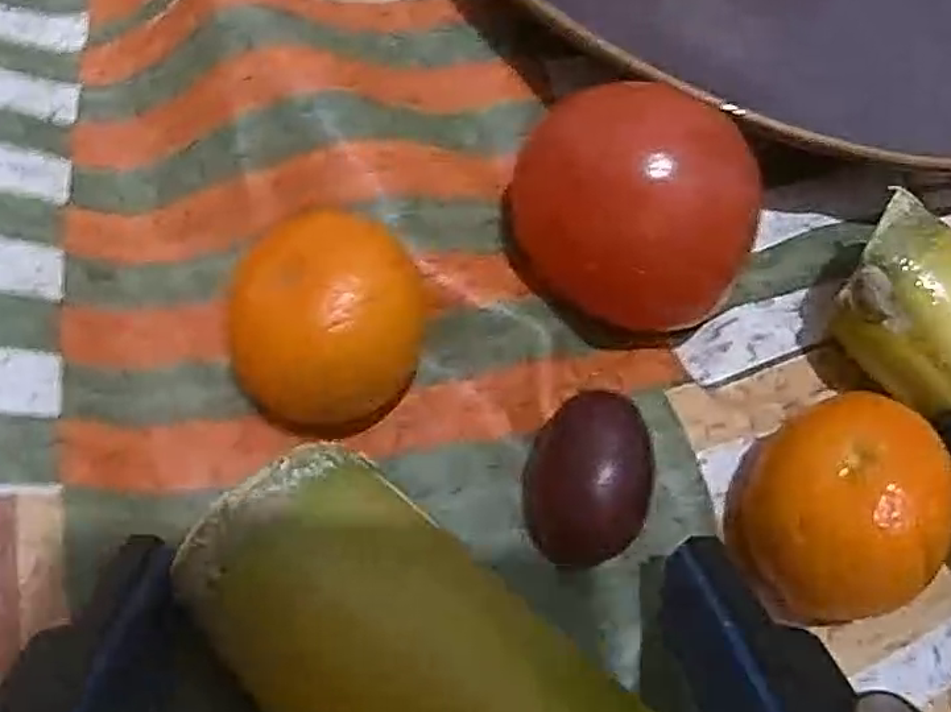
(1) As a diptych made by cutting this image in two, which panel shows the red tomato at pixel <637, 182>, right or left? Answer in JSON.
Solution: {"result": "right"}
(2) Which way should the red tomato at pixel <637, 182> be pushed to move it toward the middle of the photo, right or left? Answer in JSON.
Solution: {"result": "left"}
